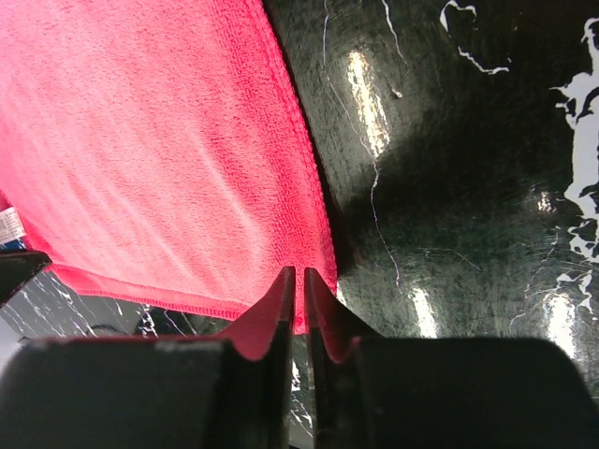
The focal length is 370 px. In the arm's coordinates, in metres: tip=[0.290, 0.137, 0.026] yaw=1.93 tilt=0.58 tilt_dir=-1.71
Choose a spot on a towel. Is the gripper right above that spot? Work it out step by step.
Towel: pixel (159, 172)
Going straight down, the gripper lands at: (312, 260)
Offset right in the image ≈ -0.080 m
Offset up in the image ≈ 0.025 m
Image right, in the arm's axes = (cos(yaw), sin(yaw)) = (cos(1.93), sin(1.93)) = (-0.352, 0.936)
Image up, in the arm's axes = (-sin(yaw), cos(yaw)) = (-0.936, -0.352)
Move = offset right * image right + offset up * image up = -0.080 * (-0.352, 0.936) + 0.025 * (-0.936, -0.352) = (0.005, -0.084) m
New position = tip + move = (0.290, 0.137) + (0.005, -0.084) = (0.295, 0.053) m
Distance to move = sqrt(0.005^2 + (-0.084)^2) = 0.084 m
Lined up (within 0.02 m)? 0.084 >= 0.02, so no
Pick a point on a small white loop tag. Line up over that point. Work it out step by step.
Small white loop tag: pixel (11, 226)
Going straight down, the gripper lands at: (312, 260)
Offset right in the image ≈ -0.269 m
Offset up in the image ≈ -0.062 m, ignoring height (the point only appears above the landing spot because of the viewpoint)
Image right, in the arm's axes = (cos(yaw), sin(yaw)) = (cos(1.93), sin(1.93)) = (-0.352, 0.936)
Image up, in the arm's axes = (-sin(yaw), cos(yaw)) = (-0.936, -0.352)
Move = offset right * image right + offset up * image up = -0.269 * (-0.352, 0.936) + (-0.062) * (-0.936, -0.352) = (0.153, -0.230) m
New position = tip + move = (0.290, 0.137) + (0.153, -0.230) = (0.443, -0.093) m
Distance to move = sqrt(0.153^2 + (-0.230)^2) = 0.276 m
Lined up before moving (within 0.02 m)? 0.276 >= 0.02, so no
